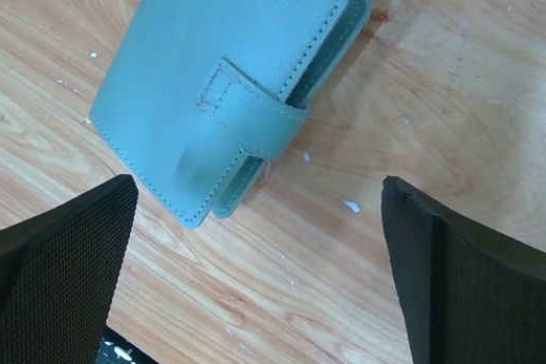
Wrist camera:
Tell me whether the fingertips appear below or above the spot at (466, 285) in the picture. Above
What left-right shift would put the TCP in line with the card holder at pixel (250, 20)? 2 millimeters left
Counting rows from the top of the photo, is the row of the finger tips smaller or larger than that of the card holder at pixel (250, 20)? Larger
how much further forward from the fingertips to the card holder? Approx. 40 millimeters
